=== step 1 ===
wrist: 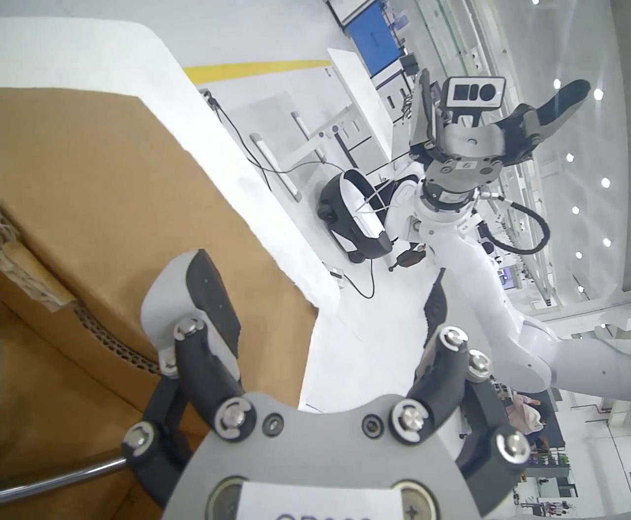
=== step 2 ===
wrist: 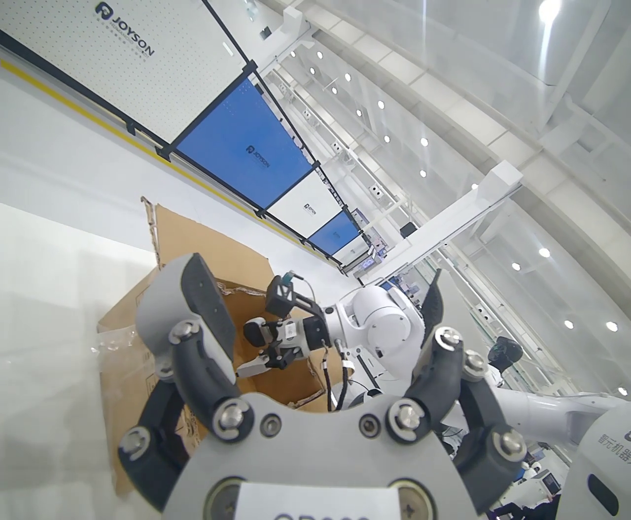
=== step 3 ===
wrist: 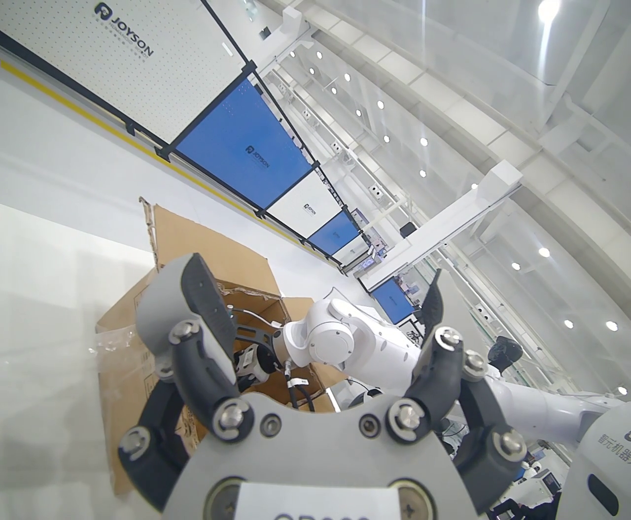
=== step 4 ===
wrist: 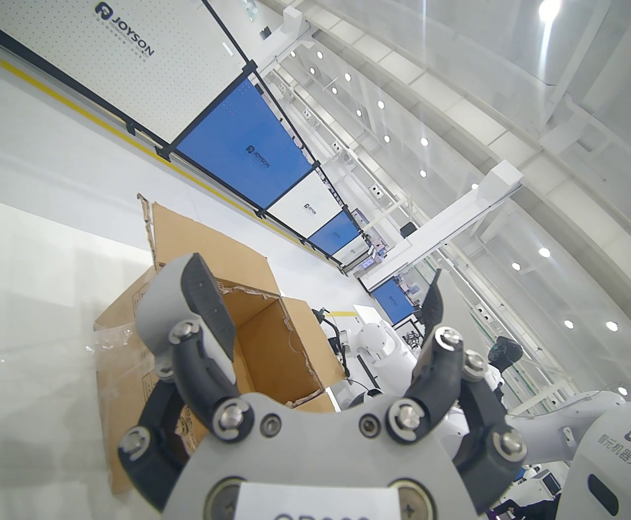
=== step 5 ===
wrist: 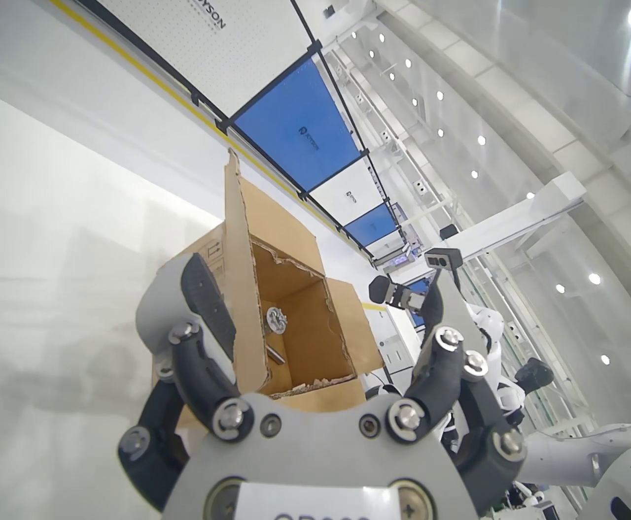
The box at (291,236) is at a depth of five hundred twelve millimetres.
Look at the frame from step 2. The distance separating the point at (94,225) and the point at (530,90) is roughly five thousand four hundred one millimetres.
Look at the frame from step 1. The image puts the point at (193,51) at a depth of one thousand three hundred sixty-four millimetres.
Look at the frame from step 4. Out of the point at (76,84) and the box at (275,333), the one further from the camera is the point at (76,84).
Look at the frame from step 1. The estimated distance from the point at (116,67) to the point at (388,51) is five thousand six hundred thirty-five millimetres.
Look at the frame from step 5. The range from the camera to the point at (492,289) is six thousand one hundred seventy-seven millimetres.
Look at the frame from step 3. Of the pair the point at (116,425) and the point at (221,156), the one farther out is the point at (221,156).
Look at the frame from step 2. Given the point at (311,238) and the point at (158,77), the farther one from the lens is the point at (311,238).
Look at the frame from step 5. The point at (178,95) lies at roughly one thousand eight hundred forty-two millimetres from the camera.
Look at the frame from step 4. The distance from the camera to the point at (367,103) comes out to six thousand one hundred twenty-eight millimetres.
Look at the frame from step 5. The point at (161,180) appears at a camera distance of one thousand three hundred twenty-four millimetres.
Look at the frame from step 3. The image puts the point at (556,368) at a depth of five thousand three hundred forty-two millimetres.
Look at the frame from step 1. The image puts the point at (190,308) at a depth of eighty-two millimetres.
